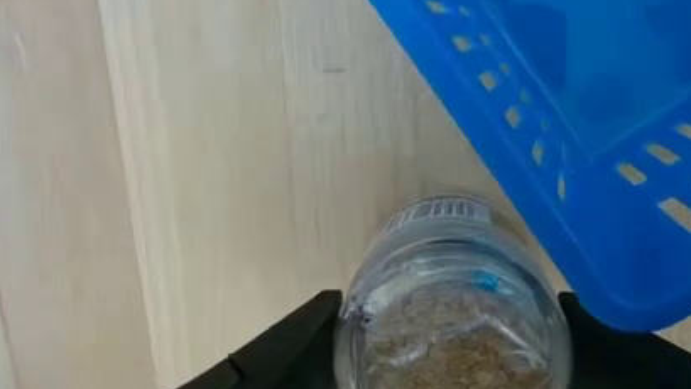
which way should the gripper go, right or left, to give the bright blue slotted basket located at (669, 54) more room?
left

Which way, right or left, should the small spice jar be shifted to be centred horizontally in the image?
left

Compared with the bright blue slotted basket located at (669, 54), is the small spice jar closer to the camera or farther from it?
closer

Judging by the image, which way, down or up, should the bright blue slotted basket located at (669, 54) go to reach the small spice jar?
down

